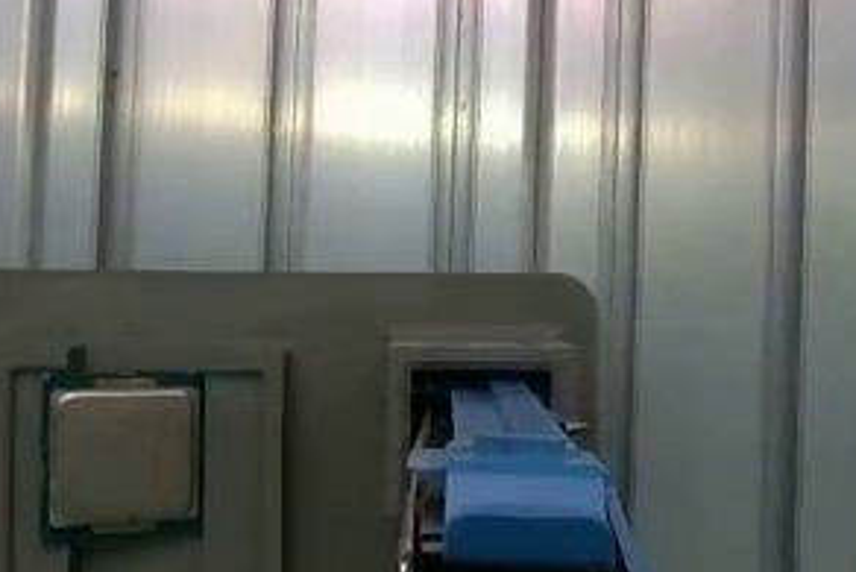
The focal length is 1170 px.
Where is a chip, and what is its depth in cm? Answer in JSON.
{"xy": [124, 459], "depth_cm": 25.7}
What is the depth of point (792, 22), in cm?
28.4
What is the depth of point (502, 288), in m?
0.270
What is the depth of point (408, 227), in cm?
27.8
